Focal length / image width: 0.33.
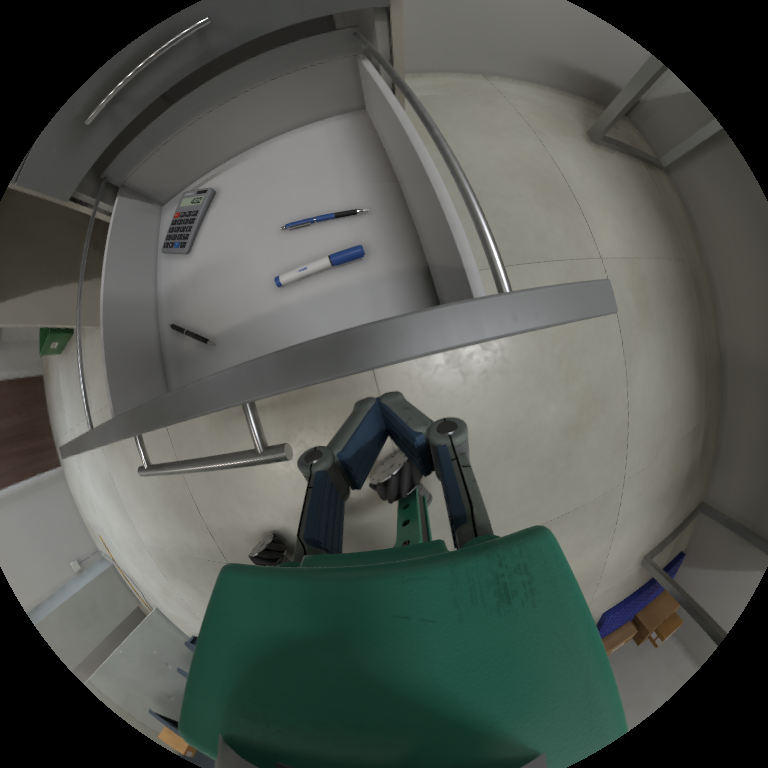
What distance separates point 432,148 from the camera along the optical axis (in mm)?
466

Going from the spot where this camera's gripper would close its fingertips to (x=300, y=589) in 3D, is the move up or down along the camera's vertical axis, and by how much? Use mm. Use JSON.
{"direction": "down", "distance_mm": 18}

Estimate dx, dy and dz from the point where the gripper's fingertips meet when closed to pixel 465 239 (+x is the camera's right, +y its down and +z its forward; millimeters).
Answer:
(70, -143, 63)

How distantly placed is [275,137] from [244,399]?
573mm

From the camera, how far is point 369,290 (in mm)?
337

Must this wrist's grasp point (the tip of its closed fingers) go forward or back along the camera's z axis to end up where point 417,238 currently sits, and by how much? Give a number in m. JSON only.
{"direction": "forward", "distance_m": 0.200}

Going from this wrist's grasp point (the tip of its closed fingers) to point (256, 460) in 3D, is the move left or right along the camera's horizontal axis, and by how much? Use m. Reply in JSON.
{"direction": "left", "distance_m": 0.085}

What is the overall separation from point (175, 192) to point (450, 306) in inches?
27.07

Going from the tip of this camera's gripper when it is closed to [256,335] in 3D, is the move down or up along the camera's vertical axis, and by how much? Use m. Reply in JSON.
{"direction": "up", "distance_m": 0.093}

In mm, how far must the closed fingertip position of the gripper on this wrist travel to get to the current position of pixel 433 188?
214

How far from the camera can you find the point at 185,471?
159mm

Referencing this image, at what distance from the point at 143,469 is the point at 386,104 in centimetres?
50.1

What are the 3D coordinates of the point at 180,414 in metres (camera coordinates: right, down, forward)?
(-0.108, 0.016, 0.105)

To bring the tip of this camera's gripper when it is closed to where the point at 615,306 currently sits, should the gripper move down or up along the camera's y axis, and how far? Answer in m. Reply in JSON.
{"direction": "up", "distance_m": 0.057}

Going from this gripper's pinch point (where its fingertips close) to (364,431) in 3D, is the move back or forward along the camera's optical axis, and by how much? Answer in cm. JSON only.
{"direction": "back", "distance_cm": 1.7}

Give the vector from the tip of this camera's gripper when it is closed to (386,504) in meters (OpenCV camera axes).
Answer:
(0.006, 0.267, 0.438)

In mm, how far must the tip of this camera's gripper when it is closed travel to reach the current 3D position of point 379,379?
411

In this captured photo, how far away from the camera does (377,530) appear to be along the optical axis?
57.3 centimetres

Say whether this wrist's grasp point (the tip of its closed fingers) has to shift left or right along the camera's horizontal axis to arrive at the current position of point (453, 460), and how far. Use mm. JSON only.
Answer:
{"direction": "right", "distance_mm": 22}

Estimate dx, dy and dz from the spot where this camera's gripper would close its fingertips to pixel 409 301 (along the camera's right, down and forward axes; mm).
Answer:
(35, -131, 210)
